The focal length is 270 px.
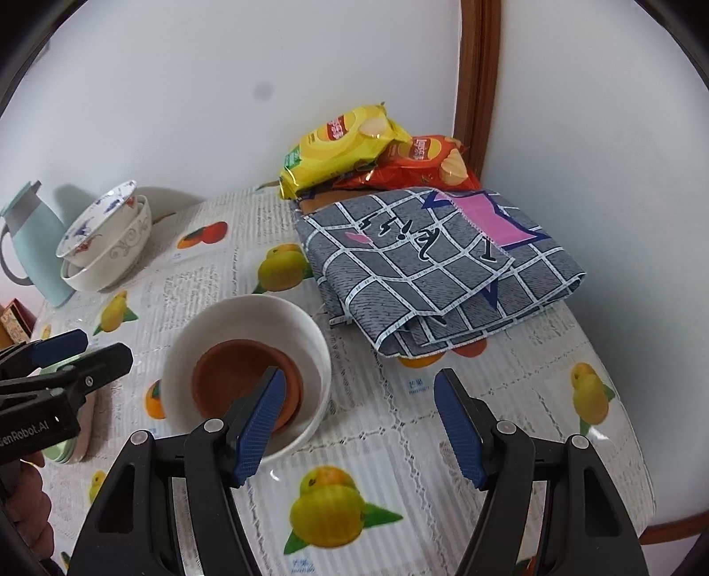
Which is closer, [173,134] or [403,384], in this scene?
[403,384]

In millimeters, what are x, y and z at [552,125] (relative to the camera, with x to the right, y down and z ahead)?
(290, -267, 269)

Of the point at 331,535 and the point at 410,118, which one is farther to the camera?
the point at 410,118

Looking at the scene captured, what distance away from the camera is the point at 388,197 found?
0.920ft

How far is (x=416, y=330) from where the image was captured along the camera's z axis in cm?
20.9

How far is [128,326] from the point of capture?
0.241m

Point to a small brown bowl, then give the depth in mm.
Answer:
[239, 372], 170 mm

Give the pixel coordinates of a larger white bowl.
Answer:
(115, 262)

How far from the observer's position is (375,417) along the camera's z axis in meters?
0.191

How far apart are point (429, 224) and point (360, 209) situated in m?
0.074

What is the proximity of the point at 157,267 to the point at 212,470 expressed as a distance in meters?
0.353

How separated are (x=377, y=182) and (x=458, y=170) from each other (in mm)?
110

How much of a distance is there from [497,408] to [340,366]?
133mm

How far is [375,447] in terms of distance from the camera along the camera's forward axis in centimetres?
17.8

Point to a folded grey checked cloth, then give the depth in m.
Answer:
(434, 270), 0.237 m

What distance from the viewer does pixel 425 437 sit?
0.587 feet

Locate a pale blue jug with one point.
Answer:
[31,239]

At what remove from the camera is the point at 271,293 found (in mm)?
270

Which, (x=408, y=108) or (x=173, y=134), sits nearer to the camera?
(x=173, y=134)

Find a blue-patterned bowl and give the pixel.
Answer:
(95,222)

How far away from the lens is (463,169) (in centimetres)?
30.7

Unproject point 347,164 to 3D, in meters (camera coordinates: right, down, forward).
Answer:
(-0.017, -0.173, 0.314)
